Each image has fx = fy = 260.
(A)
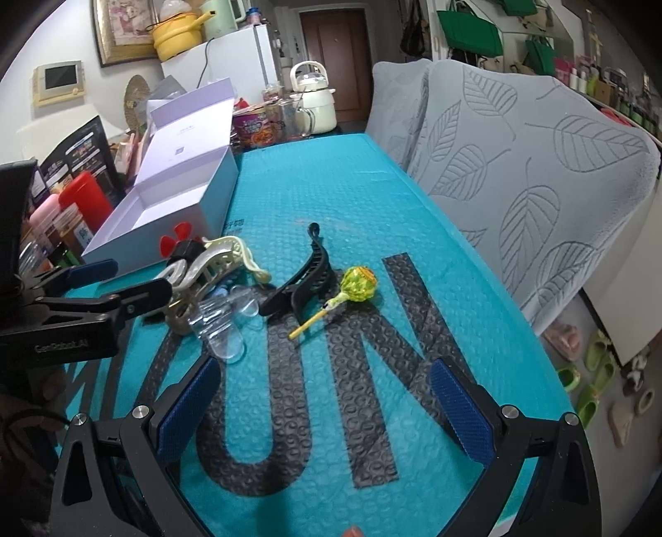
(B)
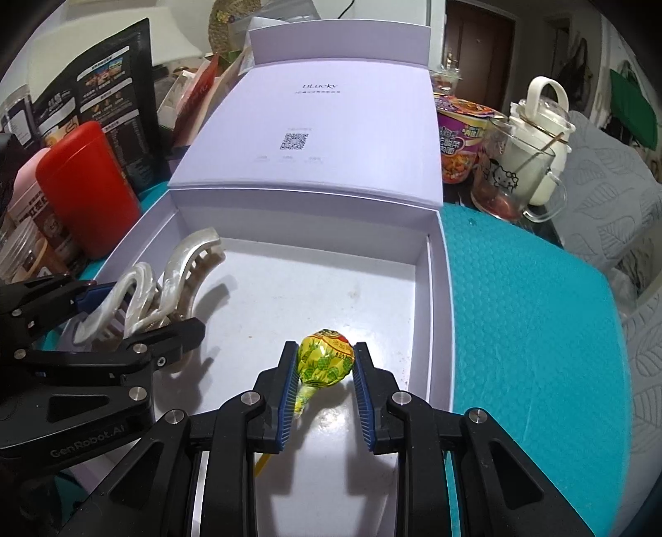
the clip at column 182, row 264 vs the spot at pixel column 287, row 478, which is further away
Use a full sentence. Out of the clip at column 182, row 264 and the spot at pixel column 287, row 478, the one further from the camera is the clip at column 182, row 264.
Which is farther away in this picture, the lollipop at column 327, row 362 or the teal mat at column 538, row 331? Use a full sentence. Seen from the camera, of the lollipop at column 327, row 362 and the teal mat at column 538, row 331 the further one is the teal mat.
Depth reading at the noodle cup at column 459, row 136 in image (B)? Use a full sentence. From where the picture was taken, the noodle cup at column 459, row 136 in image (B) is about 0.232 m away.
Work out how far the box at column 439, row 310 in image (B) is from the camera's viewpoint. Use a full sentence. The estimated depth of the box at column 439, row 310 in image (B) from the camera is 0.120 m.
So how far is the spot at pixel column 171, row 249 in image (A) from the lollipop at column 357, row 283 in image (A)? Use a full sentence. The spot at pixel column 171, row 249 in image (A) and the lollipop at column 357, row 283 in image (A) sit about 0.196 m from each other.
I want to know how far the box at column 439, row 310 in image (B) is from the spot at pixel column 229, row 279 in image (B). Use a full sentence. In the real scene, the box at column 439, row 310 in image (B) and the spot at pixel column 229, row 279 in image (B) are separated by 0.150 m, point to point.
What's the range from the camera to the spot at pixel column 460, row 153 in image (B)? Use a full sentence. In camera coordinates, the spot at pixel column 460, row 153 in image (B) has a depth of 0.250 m.
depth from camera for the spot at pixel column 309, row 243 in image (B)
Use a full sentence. The depth of the spot at pixel column 309, row 243 in image (B) is 0.198 m.
